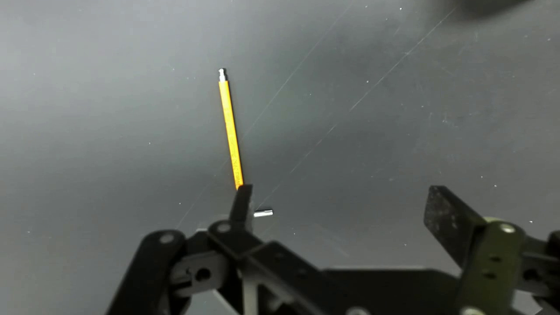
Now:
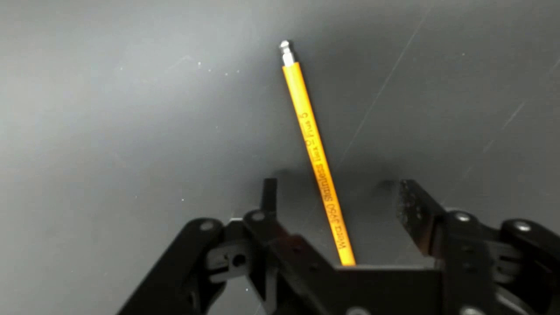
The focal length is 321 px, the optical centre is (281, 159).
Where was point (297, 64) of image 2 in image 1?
[227, 82]
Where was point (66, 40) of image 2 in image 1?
[95, 39]
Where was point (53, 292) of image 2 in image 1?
[49, 189]
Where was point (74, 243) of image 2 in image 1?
[72, 159]
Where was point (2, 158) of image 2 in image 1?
[35, 98]
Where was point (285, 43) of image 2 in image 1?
[221, 70]
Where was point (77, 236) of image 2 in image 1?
[75, 155]
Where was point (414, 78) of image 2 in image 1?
[286, 101]
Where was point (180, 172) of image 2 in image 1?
[150, 127]
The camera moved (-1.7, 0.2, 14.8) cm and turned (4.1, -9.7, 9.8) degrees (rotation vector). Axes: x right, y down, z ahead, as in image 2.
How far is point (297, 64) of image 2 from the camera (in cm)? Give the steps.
Same point in image 1: (227, 82)
Lens distortion: small
Corrected for the turn = (227, 82) rotated by (-4.1, 9.7, -9.8) degrees = (272, 112)
Parallax in y = 112 - 64 = 48 px
Pixels from centre = 112 - 159 = -47 px
Depth = (focal length · move down - pixels from centre · move ahead) / parallax = (321 · 0.2 - (-47) · 14.8) / 48 = (64.2 - (-695.6)) / 48 = 759.8 / 48 = 15.8 cm
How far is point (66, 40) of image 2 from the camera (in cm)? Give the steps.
Same point in image 1: (95, 39)
Lens distortion: small
Corrected for the turn = (95, 39) rotated by (-4.1, 9.7, -9.8) degrees = (151, 98)
Parallax in x = 151 - 66 = 85 px
Pixels from centre = 151 - 281 = -130 px
Depth = (focal length · move right - pixels from centre · move ahead) / parallax = (321 · (-1.7) - (-130) · 14.8) / 85 = (-545.7 - (-1924)) / 85 = 1378.3 / 85 = 16.2 cm
